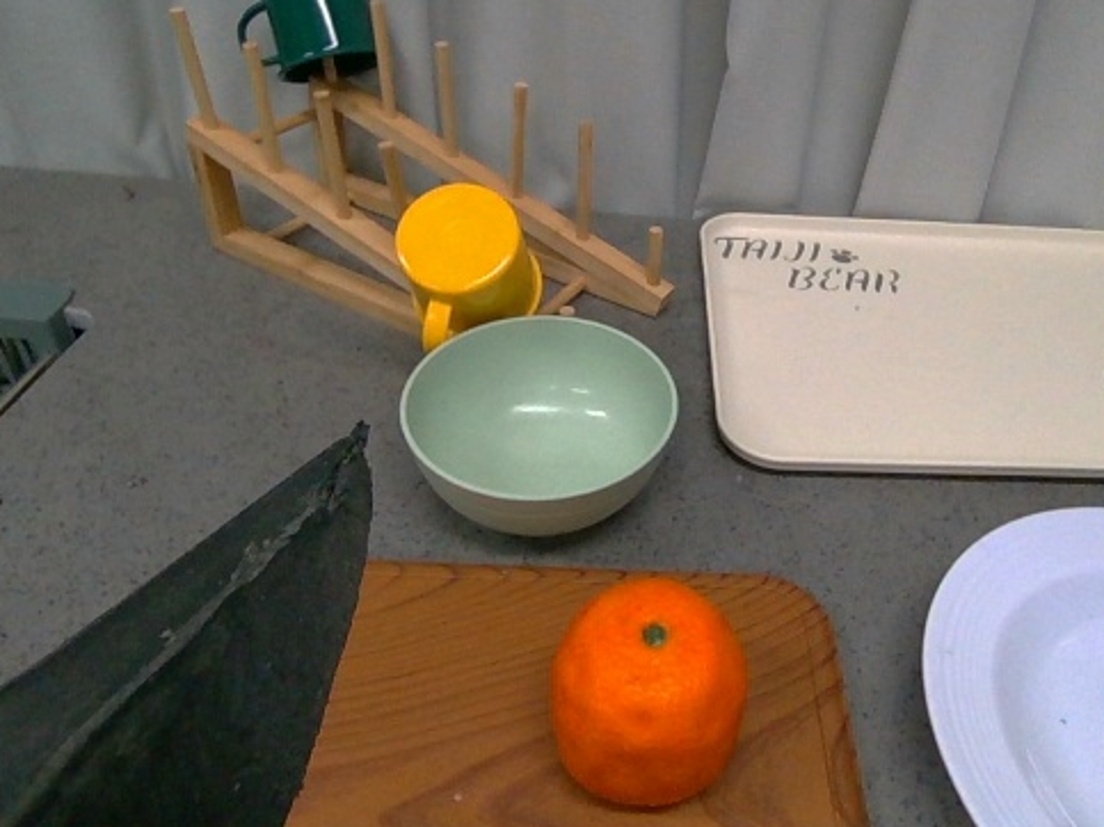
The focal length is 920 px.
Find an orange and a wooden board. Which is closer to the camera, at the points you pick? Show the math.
Orange: at (648, 693), depth ≈ 31.0 cm
Wooden board: at (435, 748), depth ≈ 35.8 cm
Comparison: 31.0 < 35.8
Answer: orange
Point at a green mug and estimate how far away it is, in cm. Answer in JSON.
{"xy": [318, 7], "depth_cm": 65.3}
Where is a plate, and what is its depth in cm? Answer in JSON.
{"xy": [1064, 739], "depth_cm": 38.0}
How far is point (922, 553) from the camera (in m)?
0.469
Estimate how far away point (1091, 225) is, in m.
0.741
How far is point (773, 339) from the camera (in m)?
0.615
